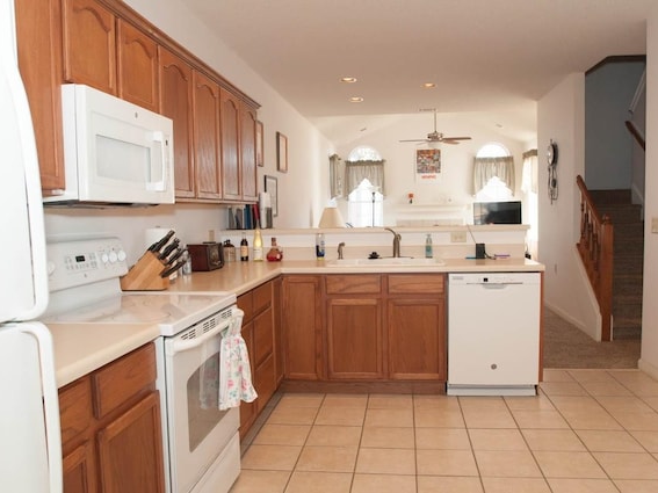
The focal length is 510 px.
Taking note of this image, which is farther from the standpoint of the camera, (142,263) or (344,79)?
(344,79)

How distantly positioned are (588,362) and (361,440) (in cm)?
223

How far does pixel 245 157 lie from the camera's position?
3562mm

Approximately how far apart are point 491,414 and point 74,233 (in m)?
2.44

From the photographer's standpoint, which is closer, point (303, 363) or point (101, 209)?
point (101, 209)

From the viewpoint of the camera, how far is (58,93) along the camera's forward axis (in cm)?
167

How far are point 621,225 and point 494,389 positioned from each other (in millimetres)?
3528

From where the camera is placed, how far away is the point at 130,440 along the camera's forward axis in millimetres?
1512

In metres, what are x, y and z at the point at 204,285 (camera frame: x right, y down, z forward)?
(-0.62, 0.20, 2.60)

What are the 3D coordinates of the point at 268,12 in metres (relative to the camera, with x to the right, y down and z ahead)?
(-0.40, -1.55, 3.42)

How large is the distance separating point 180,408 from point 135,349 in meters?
0.33

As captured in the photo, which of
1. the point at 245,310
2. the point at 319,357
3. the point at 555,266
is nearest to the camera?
the point at 245,310

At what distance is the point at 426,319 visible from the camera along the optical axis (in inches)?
131

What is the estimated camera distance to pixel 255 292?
2.84 metres

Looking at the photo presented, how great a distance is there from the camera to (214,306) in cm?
207

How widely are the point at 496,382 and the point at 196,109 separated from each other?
96.7 inches

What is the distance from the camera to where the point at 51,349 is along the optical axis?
99cm

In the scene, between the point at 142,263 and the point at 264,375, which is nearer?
the point at 142,263

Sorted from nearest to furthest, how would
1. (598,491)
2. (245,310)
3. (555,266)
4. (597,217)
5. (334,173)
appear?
(598,491), (245,310), (597,217), (555,266), (334,173)

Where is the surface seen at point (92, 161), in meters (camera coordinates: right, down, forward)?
(-0.79, -0.28, 1.75)

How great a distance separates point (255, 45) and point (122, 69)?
88.3 inches

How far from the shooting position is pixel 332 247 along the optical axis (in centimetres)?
388

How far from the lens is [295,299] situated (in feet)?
11.2
